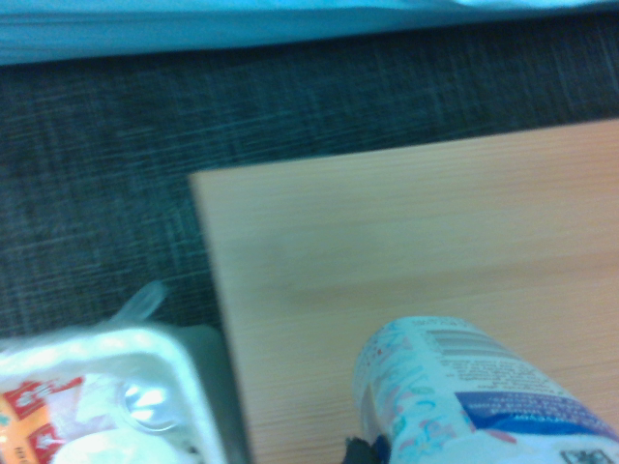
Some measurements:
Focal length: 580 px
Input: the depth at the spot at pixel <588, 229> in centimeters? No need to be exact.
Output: About 29 centimetres
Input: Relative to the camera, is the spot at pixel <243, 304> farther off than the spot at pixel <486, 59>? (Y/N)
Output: N
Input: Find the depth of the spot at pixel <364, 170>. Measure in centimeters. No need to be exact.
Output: About 28 centimetres
